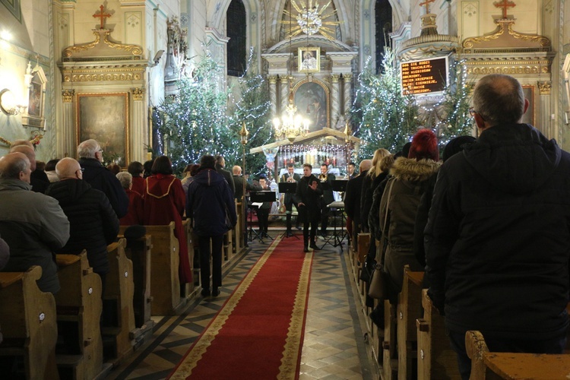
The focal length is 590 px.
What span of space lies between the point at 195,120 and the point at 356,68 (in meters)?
14.1

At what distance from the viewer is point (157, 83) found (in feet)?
55.6

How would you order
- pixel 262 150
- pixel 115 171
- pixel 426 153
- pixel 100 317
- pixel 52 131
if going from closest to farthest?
pixel 426 153 → pixel 100 317 → pixel 115 171 → pixel 52 131 → pixel 262 150

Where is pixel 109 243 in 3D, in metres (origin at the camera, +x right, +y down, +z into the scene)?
(-1.42, 0.43, 4.73)

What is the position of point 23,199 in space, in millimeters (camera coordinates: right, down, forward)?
(-1615, 59, 3633)

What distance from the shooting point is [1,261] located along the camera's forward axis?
2928 millimetres

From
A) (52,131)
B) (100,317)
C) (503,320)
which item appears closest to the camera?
(503,320)

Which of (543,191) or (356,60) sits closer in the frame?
(543,191)

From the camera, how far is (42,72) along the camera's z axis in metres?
13.5

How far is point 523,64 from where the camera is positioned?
48.4ft

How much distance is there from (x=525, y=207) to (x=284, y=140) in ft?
61.5

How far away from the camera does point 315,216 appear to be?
1116 centimetres

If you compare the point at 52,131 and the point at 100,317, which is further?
the point at 52,131

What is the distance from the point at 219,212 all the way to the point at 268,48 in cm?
2347

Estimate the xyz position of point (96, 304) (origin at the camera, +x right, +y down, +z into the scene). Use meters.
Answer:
(-1.41, 0.85, 4.38)

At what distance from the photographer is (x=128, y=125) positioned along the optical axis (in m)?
15.6

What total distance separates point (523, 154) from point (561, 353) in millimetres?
744

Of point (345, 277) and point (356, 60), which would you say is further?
point (356, 60)

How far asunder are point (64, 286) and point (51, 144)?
11.6 metres

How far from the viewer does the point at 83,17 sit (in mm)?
15531

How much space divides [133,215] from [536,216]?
5339mm

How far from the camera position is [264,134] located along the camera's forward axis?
88.1 ft

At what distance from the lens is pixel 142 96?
15.5m
